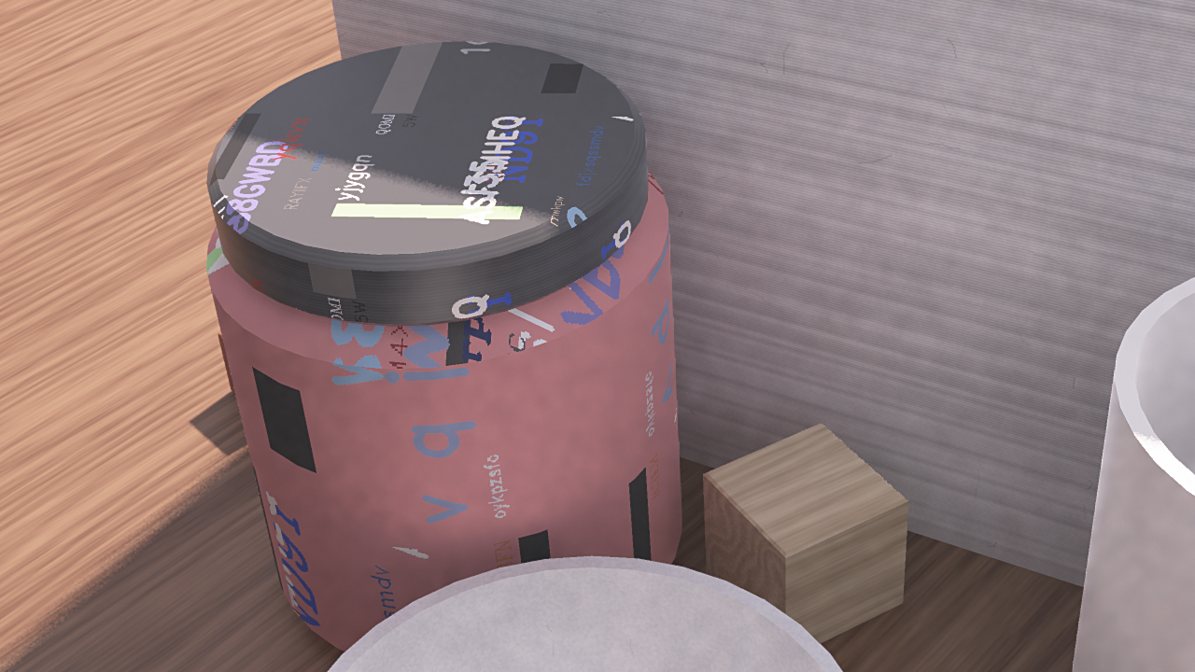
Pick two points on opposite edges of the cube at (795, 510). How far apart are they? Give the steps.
Real span ≈ 4.0 cm
Edge pixels: (768, 446), (847, 629)
Apparent span = √((847 - 768)² + (629 - 446)²) = 199 px
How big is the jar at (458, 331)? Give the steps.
Real span ≈ 10.7 cm
Edge pixels: (392, 47), (513, 564)
Apparent span = √((513 - 392)² + (564 - 47)²) = 531 px
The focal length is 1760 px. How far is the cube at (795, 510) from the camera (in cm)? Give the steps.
Depth = focal length × real span / apparent span = 1760 × 4.0 / 199 = 35.4 cm
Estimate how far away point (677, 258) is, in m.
0.374
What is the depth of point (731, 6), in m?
0.331
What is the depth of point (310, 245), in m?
0.300
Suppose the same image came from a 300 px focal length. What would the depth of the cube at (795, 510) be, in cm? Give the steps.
Depth = focal length × real span / apparent span = 300 × 4.0 / 199 = 6.0 cm
